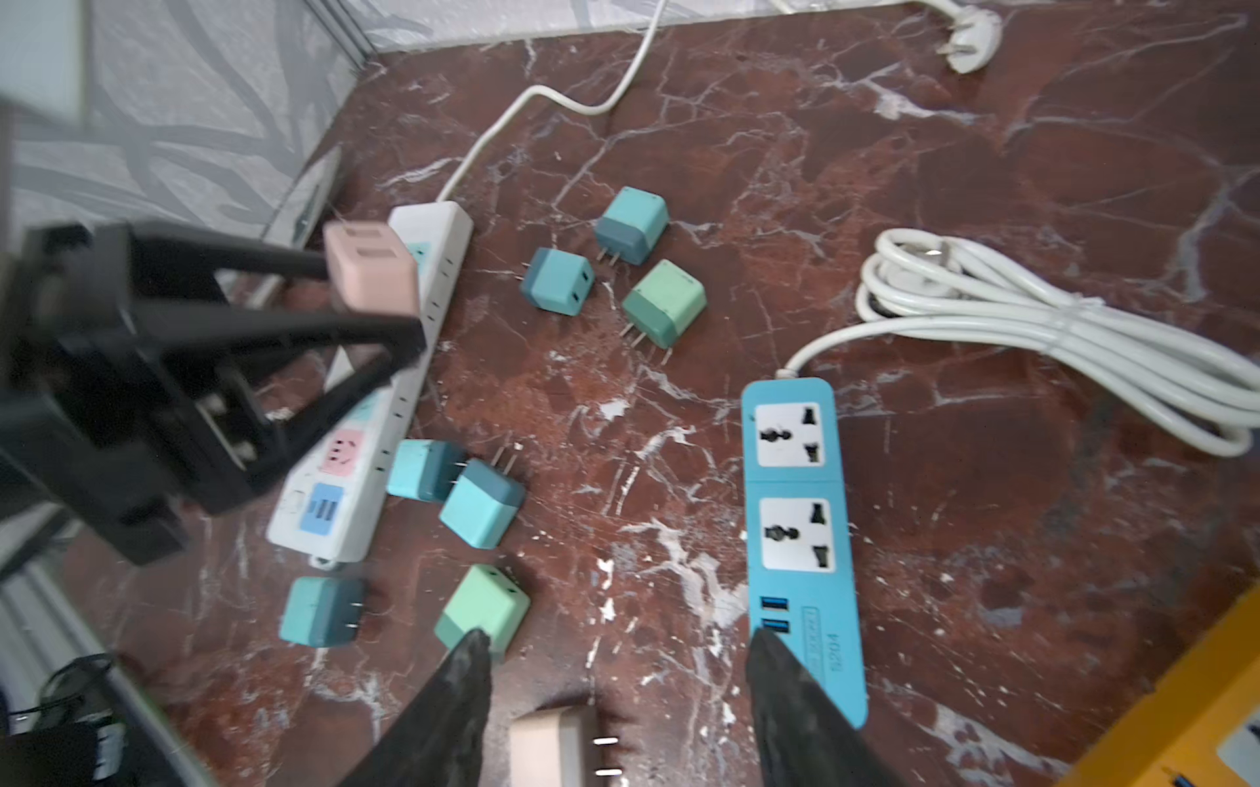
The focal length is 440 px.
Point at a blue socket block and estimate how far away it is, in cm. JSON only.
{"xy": [483, 504], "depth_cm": 29.9}
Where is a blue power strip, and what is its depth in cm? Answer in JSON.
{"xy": [802, 597], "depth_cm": 21.8}
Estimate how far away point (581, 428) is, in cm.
32.4
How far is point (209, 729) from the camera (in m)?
0.341
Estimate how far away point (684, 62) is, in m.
0.420
